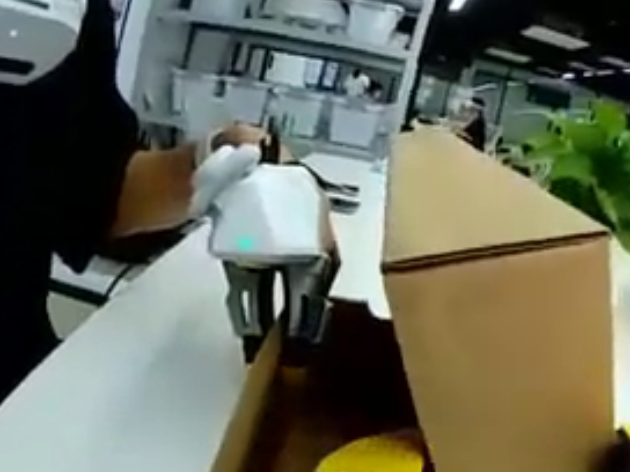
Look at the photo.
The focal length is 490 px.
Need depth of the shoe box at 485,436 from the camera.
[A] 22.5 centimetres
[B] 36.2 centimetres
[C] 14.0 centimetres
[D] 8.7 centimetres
D

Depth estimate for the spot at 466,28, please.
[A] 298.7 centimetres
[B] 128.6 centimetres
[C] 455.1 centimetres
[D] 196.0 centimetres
C

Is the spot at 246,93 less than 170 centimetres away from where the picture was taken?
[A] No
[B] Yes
A

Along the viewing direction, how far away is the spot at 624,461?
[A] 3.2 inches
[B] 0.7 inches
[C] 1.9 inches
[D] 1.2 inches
A

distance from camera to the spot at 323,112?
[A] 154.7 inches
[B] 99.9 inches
B

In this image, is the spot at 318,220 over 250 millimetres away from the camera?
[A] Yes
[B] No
A

